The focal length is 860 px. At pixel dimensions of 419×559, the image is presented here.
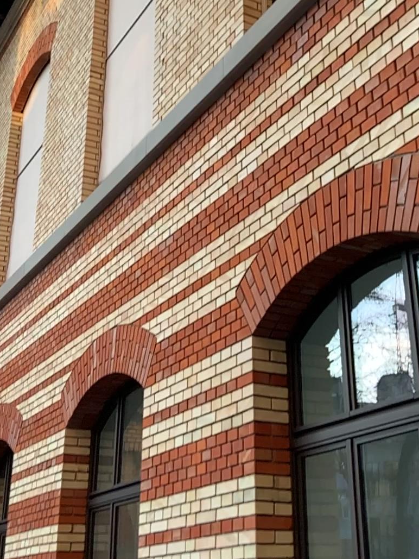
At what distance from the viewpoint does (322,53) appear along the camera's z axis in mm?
4805

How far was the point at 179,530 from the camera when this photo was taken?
513cm

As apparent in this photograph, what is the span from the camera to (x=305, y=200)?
4.83 m

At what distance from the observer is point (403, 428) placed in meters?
4.17

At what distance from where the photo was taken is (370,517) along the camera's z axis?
4297mm

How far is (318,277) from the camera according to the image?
475 centimetres

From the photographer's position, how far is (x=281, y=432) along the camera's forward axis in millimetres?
5010
